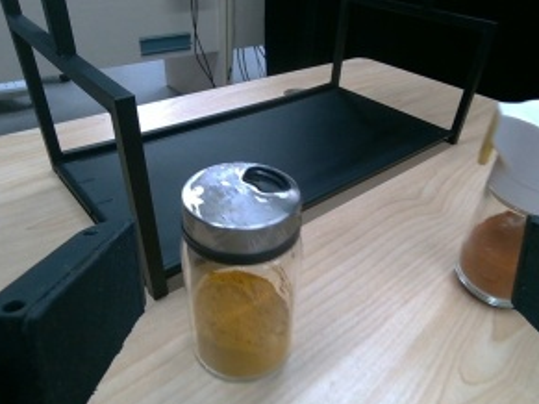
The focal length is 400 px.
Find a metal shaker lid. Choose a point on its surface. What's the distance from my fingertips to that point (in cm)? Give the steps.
Where the fingertips would meet: pixel (317, 235), depth ~ 11.4 cm
Metal shaker lid: pixel (228, 215), depth ~ 17.8 cm
Ahead = object depth - fingertip depth = 17.8 - 11.4 = 6.4 cm
Right of the fingertips ~ -3.4 cm
Down from the fingertips ~ -0.4 cm
Straight-line distance = sqrt(ahead**2 + right**2 + down**2) = sqrt(6.4**2 + (-3.4)**2 + (-0.4)**2) = 7.3 cm
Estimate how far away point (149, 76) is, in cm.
243.1
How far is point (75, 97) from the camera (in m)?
2.08
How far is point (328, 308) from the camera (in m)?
0.29
